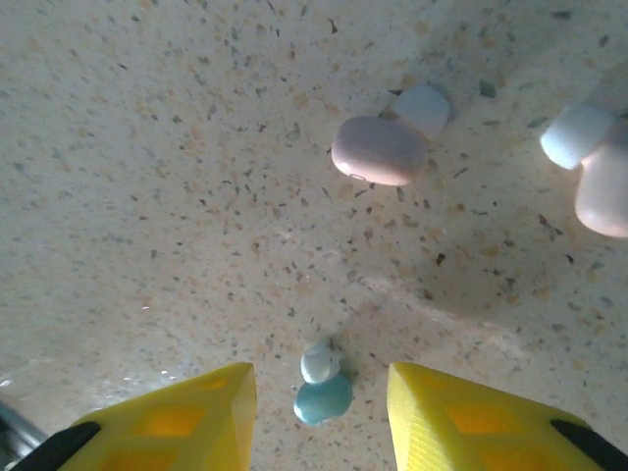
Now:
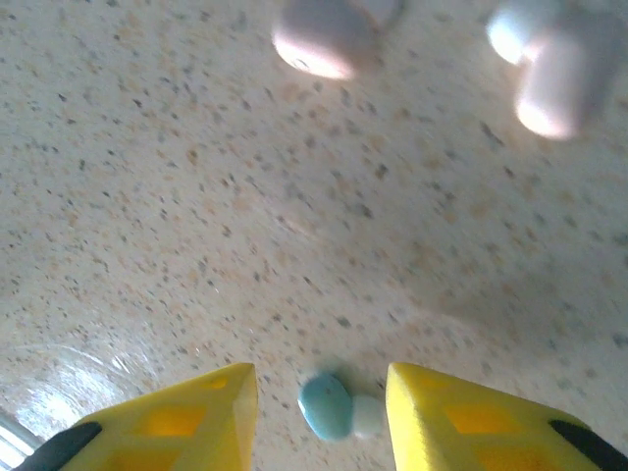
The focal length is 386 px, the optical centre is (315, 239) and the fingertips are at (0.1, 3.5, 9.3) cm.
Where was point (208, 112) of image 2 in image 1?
[268, 208]
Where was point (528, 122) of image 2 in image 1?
[586, 216]
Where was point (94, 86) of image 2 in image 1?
[163, 188]
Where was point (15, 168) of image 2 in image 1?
[94, 257]
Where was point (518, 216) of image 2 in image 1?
[582, 298]
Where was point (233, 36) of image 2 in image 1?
[288, 144]
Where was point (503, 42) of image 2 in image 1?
[557, 151]
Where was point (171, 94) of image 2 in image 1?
[233, 194]
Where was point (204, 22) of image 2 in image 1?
[261, 133]
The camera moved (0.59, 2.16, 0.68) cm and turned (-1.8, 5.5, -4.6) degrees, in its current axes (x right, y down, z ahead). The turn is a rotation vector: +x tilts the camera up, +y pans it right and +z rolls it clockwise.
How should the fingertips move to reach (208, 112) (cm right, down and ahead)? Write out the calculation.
Same point in image 1: (268, 208)
Lens distortion: small
Without the rotation = (268, 208) rotated by (1.8, -5.5, 4.6) degrees = (233, 190)
Shift in y = 190 - 112 = 78 px
Pixels from centre = 190 - 239 = -49 px
Depth = (focal length · move down - pixels from centre · move ahead) / shift = (386 · 2.16 - (-49) · 0.68) / 78 = (833.76 - (-33.32)) / 78 = 867.08 / 78 = 11.1 cm
Right of the camera = (x - centre x) · depth / focal length = (208 - 315) · 11.1 / 386 = -3.1 cm
Down from the camera = (y - centre y) · depth / focal length = (112 - 239) · 11.1 / 386 = -3.7 cm
Offset = (right, down, depth) - fingertips = (-3.1, -3.7, 11.1) - (0.1, 3.5, 9.3) = (-3.2, -7.2, 1.8) cm
Between the fingers? no
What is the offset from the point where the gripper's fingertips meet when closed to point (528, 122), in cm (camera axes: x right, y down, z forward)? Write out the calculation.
Same point in image 1: (586, 216)
Lens distortion: small
Without the rotation = (586, 216) rotated by (1.8, -5.5, 4.6) degrees = (536, 225)
Shift in y = 225 - 122 = 103 px
Pixels from centre = 225 - 239 = -14 px
Depth = (focal length · move down - pixels from centre · move ahead) / shift = (386 · 2.16 - (-14) · 0.68) / 103 = (833.76 - (-9.52)) / 103 = 843.28 / 103 = 8.2 cm
Right of the camera = (x - centre x) · depth / focal length = (528 - 315) · 8.2 / 386 = 4.5 cm
Down from the camera = (y - centre y) · depth / focal length = (122 - 239) · 8.2 / 386 = -2.5 cm
Offset = (right, down, depth) - fingertips = (4.5, -2.5, 8.2) - (0.1, 3.5, 9.3) = (4.4, -6.0, -1.1) cm
Between the fingers? no
